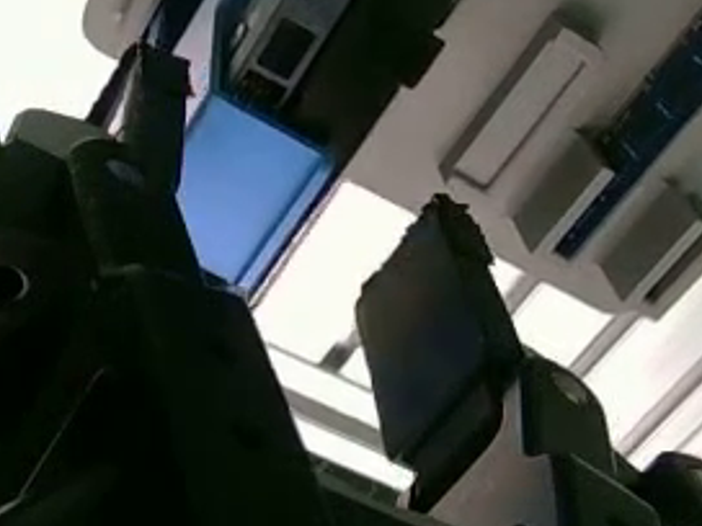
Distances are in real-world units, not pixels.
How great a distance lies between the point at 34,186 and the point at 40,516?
0.146ft

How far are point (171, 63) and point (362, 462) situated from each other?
0.274m

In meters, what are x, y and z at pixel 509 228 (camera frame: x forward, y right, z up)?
(0.339, 0.050, 0.011)

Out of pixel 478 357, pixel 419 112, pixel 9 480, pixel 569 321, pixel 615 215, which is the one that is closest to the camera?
pixel 9 480

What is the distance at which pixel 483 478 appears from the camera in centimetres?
11.4

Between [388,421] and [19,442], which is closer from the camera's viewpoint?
[19,442]

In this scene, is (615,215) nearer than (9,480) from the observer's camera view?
No

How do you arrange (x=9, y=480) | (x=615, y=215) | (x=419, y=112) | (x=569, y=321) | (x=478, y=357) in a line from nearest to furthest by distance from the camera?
(x=9, y=480)
(x=478, y=357)
(x=419, y=112)
(x=615, y=215)
(x=569, y=321)

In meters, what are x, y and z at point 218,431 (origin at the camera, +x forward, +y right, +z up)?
(0.078, -0.010, -0.013)

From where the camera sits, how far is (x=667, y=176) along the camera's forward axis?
13.27 inches

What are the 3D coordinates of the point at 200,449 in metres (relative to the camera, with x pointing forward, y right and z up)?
(0.075, -0.011, -0.014)

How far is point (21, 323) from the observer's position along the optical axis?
0.102m

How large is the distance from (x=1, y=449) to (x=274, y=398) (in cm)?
3.1

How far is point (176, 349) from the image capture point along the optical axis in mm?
84

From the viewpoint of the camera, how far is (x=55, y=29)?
0.296 m

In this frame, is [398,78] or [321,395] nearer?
[398,78]

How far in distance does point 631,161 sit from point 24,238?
0.240m

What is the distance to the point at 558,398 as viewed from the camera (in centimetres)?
12.1

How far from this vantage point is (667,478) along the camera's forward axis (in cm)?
12.0

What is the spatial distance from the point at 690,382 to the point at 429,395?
11.30 inches

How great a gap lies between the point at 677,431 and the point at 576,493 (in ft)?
1.070

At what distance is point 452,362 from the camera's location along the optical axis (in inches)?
5.16

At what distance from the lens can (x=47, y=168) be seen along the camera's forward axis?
0.110 metres
